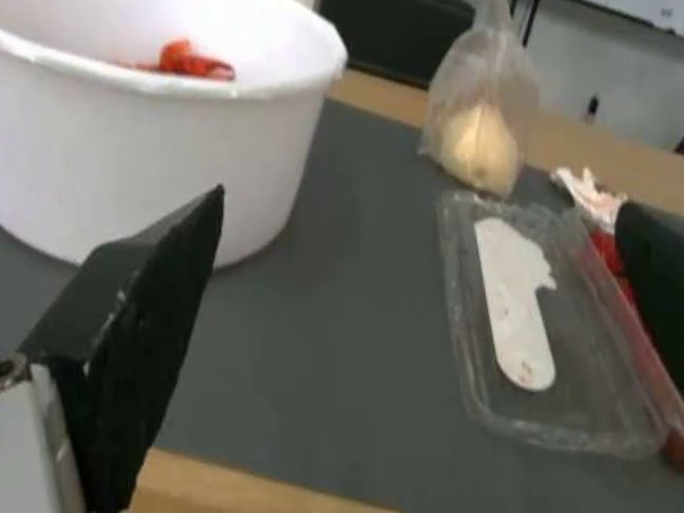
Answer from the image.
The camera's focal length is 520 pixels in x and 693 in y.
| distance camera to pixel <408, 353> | 29cm |
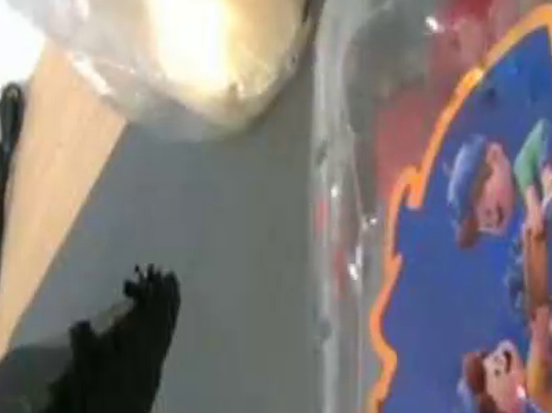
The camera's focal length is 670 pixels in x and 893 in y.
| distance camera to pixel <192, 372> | 29cm |
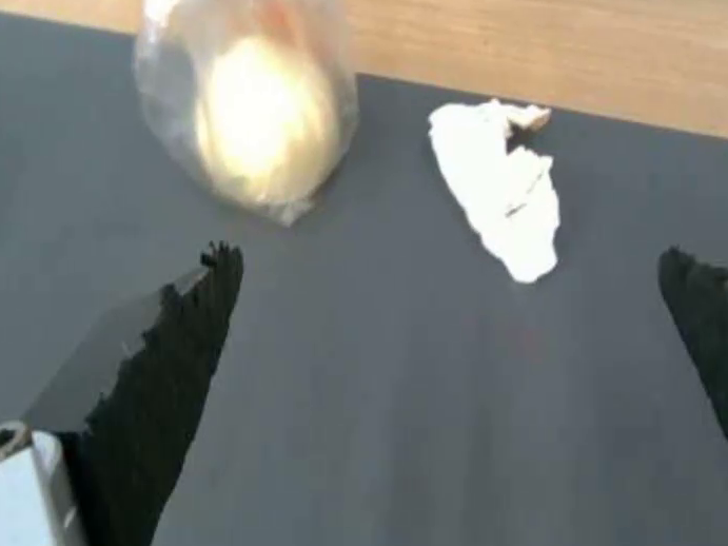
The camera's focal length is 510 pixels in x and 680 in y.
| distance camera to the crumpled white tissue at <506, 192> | 27cm |
